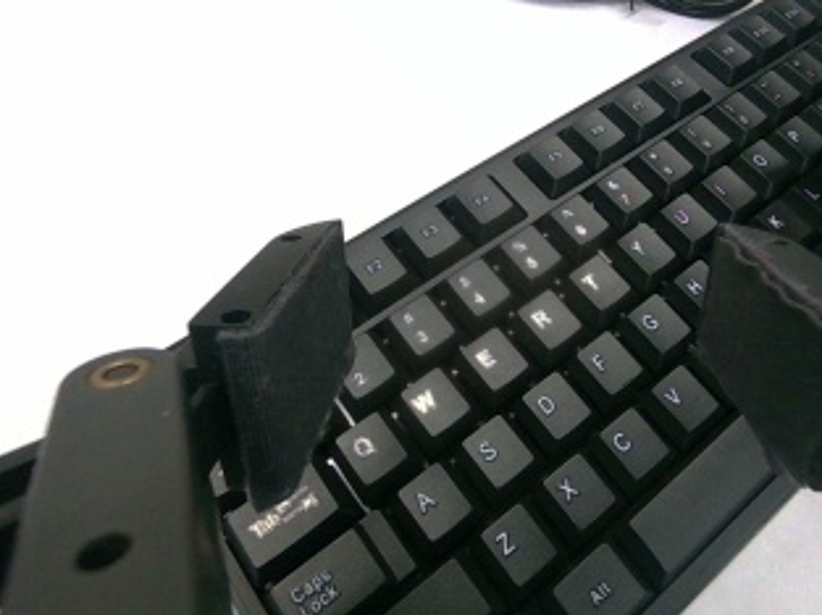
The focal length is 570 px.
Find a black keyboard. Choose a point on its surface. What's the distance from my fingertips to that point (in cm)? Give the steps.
Where the fingertips would meet: pixel (513, 290), depth ≈ 10.8 cm
Black keyboard: pixel (539, 487), depth ≈ 13.6 cm
Ahead = object depth - fingertip depth = 13.6 - 10.8 = 2.8 cm
Right of the fingertips ≈ 0.7 cm
Down from the fingertips ≈ 4.6 cm
Straight-line distance = √(ahead² + right² + down²) = √(2.8² + 0.7² + 4.6²) = 5.4 cm
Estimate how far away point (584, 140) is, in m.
0.181
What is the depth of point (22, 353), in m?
0.159
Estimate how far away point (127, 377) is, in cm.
7.4
